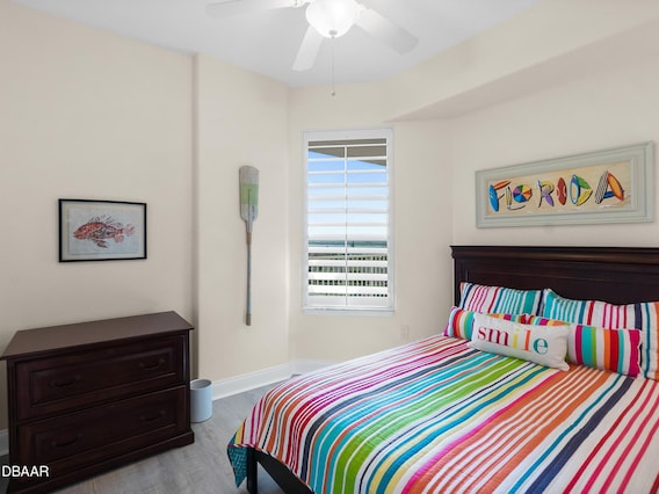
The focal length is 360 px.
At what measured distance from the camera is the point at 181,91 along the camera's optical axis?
9.62 ft

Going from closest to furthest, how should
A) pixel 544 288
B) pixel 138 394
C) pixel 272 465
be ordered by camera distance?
pixel 272 465 → pixel 138 394 → pixel 544 288

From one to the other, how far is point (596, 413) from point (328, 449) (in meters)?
1.14

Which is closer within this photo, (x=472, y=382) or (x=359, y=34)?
(x=472, y=382)

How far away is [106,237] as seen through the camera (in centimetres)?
258

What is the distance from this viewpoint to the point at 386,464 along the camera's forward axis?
1.25 m

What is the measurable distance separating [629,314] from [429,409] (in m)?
1.41

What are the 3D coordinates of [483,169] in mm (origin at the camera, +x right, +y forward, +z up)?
(1295, 3062, 650)

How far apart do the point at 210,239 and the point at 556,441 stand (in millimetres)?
2577

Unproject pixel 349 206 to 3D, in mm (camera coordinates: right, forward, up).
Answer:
(191, 3410, 377)

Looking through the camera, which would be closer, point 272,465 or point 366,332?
point 272,465

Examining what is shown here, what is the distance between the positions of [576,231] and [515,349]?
100 cm

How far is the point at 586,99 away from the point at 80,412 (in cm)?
367

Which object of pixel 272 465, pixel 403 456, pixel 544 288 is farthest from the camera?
pixel 544 288

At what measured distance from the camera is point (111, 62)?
2.61 m

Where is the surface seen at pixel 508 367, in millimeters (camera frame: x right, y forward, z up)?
(1021, 2070, -684)

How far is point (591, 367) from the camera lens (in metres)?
2.05

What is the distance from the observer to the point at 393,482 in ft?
3.90

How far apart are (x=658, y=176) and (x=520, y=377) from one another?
1.48 m

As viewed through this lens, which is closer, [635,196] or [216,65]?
[635,196]

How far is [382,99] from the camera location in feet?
11.1

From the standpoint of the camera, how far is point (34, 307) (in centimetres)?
233

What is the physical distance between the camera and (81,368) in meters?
2.00
